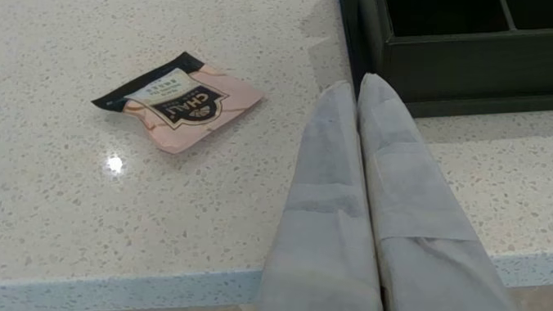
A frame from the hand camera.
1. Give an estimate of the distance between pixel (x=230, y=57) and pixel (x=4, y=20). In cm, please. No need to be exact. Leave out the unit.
21
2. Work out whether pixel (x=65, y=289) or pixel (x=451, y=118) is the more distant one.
pixel (x=451, y=118)
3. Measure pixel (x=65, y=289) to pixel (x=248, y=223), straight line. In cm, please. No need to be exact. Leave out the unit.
11
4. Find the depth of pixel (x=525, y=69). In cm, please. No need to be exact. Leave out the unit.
33
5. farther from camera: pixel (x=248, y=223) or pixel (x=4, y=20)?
pixel (x=4, y=20)
